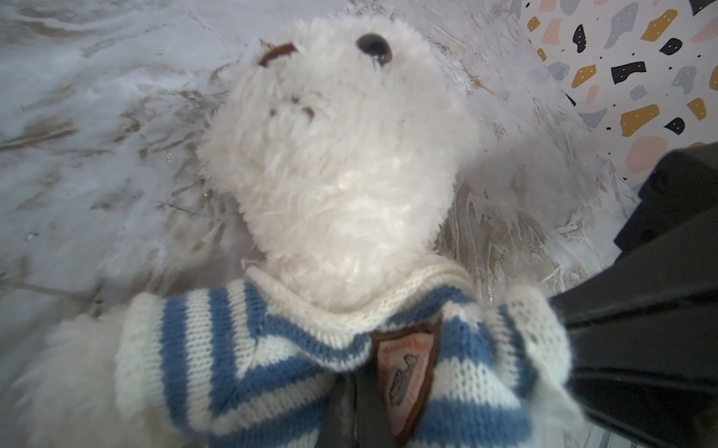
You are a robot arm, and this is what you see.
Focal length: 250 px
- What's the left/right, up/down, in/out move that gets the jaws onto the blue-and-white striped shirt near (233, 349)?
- Should be 38mm to the left, 22mm up and 4mm back.
